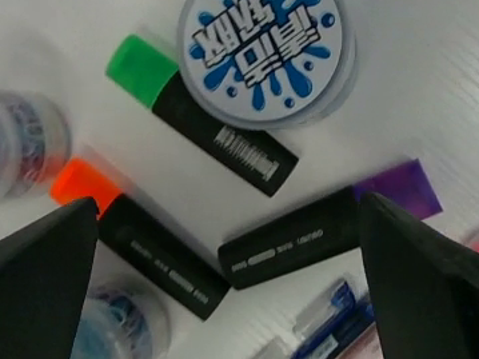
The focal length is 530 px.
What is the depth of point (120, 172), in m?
0.28
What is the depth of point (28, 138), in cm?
25.2
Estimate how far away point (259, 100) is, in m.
0.19
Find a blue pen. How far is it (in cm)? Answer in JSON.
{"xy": [342, 300], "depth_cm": 25.0}
